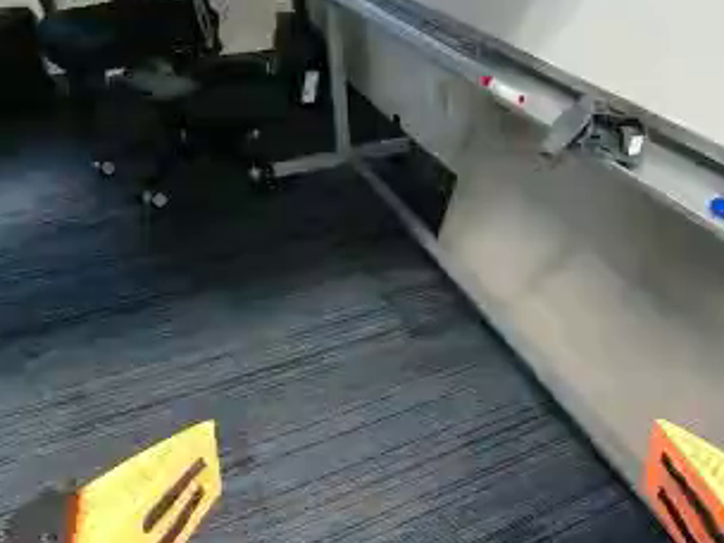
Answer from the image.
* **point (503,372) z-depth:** 1.33 m
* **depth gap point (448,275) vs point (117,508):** 1.40 m
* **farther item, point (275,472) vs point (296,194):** point (296,194)
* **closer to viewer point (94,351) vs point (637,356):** point (637,356)
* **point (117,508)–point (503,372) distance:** 1.27 m
